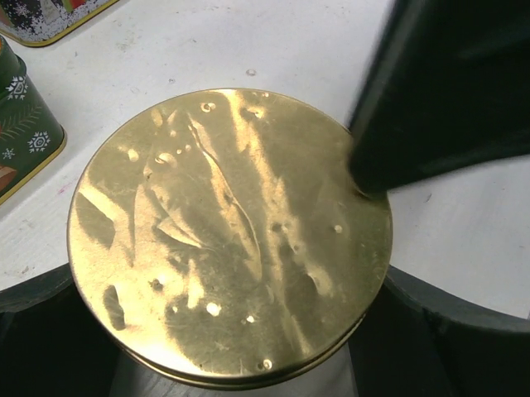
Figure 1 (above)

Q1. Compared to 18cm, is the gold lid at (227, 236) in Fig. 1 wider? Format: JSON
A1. {"result": false}

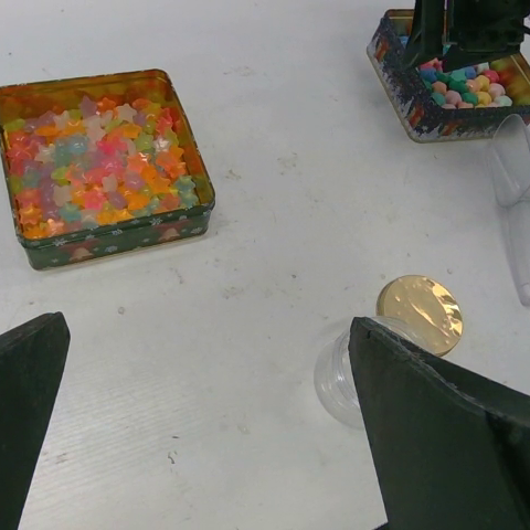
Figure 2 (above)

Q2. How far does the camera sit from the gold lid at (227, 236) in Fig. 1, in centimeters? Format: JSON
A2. {"result_cm": 8.6}

